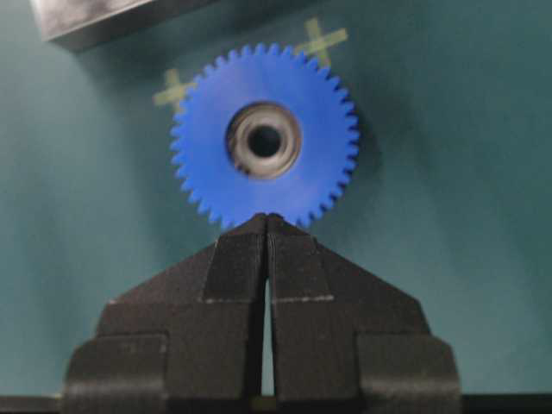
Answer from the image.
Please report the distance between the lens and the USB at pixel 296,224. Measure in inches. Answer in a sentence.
No USB in view, so I can't say.
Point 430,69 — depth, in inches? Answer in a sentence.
The camera sees point 430,69 at a depth of 10.0in.
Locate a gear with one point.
263,185
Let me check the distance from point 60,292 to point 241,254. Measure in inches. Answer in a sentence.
Point 60,292 and point 241,254 sit about 7.7in from each other.
